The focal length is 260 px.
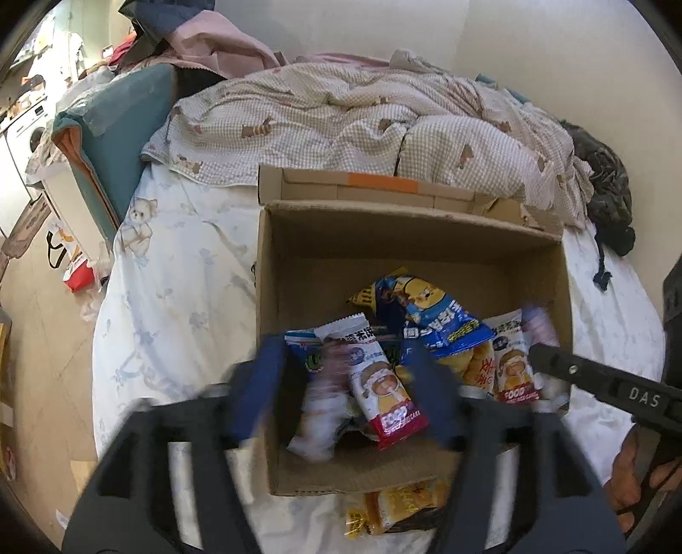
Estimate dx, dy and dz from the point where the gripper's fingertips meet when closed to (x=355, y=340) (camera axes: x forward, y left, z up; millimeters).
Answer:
(61, -10, -15)

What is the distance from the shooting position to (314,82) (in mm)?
472

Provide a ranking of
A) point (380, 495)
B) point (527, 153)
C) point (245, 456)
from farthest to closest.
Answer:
1. point (527, 153)
2. point (245, 456)
3. point (380, 495)

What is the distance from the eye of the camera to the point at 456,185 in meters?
0.39

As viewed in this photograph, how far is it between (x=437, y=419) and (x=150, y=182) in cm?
54.1

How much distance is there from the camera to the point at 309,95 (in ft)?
1.57

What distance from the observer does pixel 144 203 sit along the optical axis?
1.146 feet

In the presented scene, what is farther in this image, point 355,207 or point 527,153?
point 527,153

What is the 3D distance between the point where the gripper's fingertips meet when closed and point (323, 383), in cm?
6.6

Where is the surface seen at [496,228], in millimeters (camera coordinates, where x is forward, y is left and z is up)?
(183, -124, 36)

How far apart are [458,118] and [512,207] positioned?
0.759 feet

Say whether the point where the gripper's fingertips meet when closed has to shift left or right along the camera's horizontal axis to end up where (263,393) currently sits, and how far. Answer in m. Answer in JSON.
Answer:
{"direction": "left", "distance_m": 0.028}

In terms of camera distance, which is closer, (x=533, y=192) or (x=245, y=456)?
(x=245, y=456)

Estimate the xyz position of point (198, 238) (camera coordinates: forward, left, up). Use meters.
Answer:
(0.329, 0.204, 0.049)

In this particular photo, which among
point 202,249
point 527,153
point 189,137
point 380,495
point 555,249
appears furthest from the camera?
point 189,137

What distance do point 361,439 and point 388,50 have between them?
169.5cm

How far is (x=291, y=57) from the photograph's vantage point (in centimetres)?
102.4

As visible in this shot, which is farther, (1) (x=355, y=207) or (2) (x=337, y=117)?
(2) (x=337, y=117)

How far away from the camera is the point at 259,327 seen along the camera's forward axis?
0.13 m

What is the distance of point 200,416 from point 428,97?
0.65m

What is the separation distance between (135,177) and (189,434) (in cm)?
53.7

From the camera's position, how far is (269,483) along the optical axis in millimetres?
112

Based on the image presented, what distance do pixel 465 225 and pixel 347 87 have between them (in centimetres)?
49.4

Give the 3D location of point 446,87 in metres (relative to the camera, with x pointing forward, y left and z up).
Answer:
(0.519, -0.272, 0.487)

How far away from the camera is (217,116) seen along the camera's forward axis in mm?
441

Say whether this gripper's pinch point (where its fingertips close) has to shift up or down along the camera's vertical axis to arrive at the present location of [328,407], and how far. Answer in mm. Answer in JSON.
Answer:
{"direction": "down", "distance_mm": 60}

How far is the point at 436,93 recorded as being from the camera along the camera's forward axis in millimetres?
500
